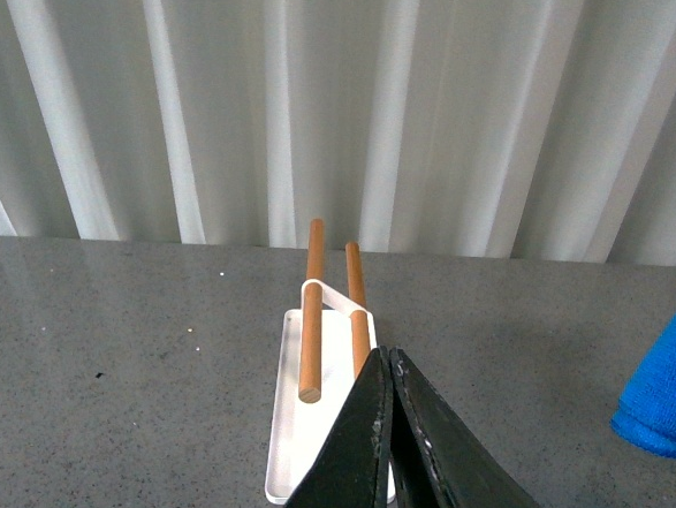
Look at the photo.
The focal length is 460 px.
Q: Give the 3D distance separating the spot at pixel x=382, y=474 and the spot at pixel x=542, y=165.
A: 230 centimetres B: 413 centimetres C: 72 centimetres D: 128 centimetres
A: C
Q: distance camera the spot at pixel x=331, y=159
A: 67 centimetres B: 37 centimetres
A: A
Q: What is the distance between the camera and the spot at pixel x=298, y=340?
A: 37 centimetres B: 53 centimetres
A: B
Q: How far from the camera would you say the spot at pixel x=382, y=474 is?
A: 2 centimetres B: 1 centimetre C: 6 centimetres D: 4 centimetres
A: C
